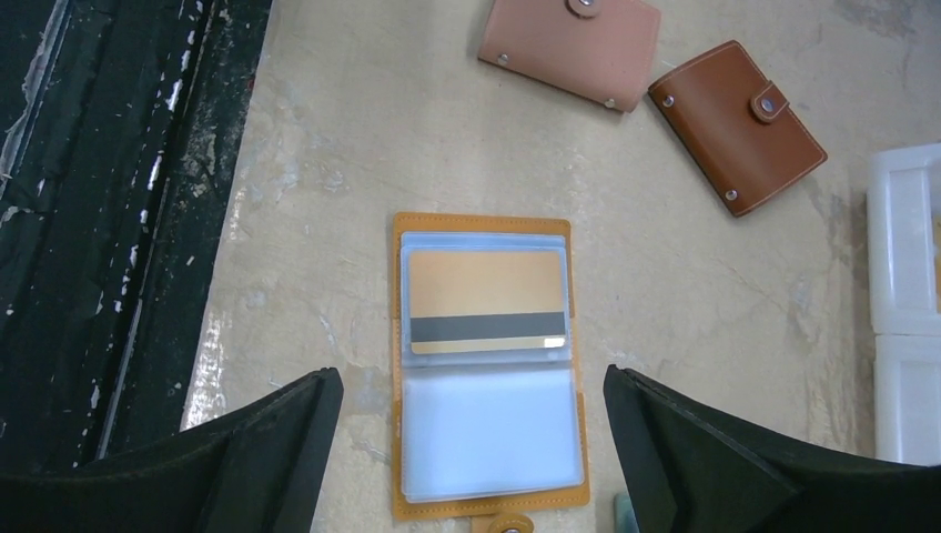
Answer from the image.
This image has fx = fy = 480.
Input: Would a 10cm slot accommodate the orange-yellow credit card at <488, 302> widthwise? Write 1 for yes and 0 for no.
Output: 1
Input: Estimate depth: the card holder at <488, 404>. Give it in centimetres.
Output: 25.3cm
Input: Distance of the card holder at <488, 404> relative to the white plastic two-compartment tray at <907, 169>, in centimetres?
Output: 30.3cm
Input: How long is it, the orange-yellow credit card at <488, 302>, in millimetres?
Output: 88mm
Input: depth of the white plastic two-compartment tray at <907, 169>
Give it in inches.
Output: 11.9in
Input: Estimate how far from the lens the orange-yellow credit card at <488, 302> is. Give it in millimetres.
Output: 264mm
